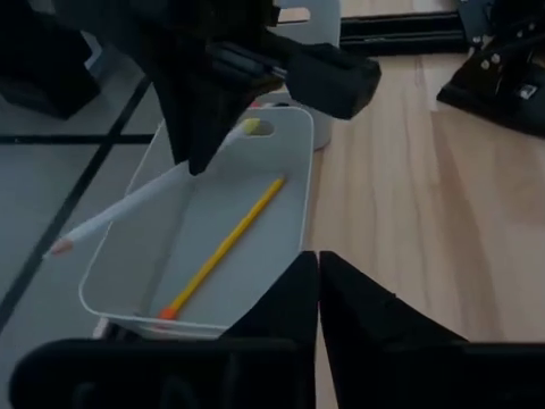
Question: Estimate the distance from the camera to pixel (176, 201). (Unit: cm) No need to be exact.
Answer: 35

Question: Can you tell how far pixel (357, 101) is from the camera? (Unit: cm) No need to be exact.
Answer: 15

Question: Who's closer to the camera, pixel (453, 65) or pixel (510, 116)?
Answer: pixel (510, 116)

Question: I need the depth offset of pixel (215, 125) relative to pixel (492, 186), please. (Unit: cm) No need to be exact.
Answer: -12

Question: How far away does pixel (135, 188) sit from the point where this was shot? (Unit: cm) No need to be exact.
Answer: 29

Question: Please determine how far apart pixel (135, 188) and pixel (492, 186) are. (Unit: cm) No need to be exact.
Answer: 31

